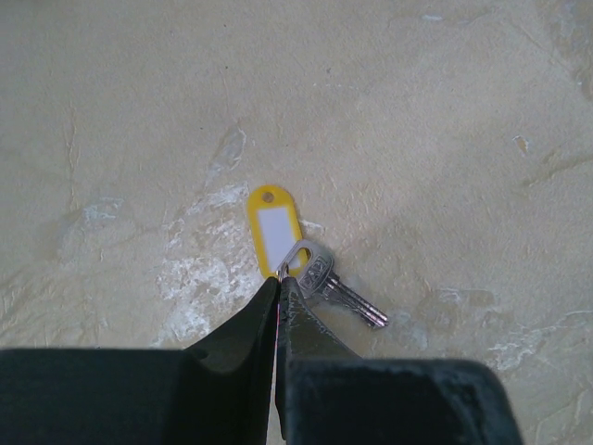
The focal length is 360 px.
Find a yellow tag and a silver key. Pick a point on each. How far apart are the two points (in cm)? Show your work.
Yellow tag: pixel (271, 206), depth ≈ 17.1 cm
Silver key: pixel (318, 278), depth ≈ 15.8 cm
Difference across the image ≈ 3.9 cm
Depth difference = 17.1 - 15.8 = 1.3 cm
Straight-line distance = sqrt(difference across the image^2 + depth difference^2) = sqrt(3.9^2 + 1.3^2) = 4.1 cm
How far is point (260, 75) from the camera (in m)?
0.182
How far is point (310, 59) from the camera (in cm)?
17.8
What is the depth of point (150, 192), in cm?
18.7
